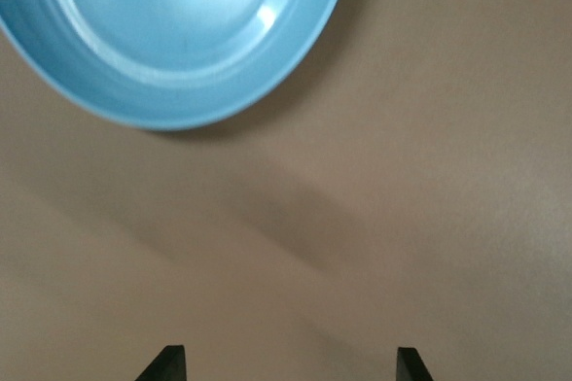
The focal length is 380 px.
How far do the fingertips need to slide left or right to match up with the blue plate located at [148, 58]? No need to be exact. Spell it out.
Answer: three inches to the left
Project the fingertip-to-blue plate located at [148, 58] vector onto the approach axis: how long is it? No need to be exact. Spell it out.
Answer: two inches
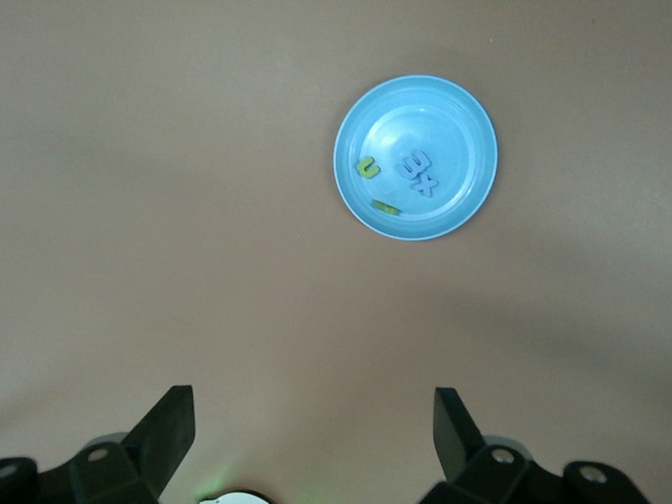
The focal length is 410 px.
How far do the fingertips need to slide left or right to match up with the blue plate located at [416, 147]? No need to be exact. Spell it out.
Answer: four inches to the right
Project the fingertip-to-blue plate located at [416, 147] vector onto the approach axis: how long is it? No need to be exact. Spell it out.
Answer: fifteen inches
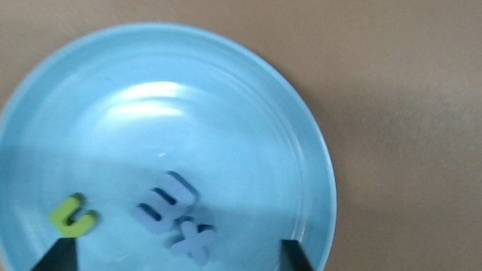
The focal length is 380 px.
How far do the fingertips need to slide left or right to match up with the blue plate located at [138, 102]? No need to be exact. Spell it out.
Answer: one inch to the left
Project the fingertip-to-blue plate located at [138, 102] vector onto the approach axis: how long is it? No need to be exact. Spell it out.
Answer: three inches
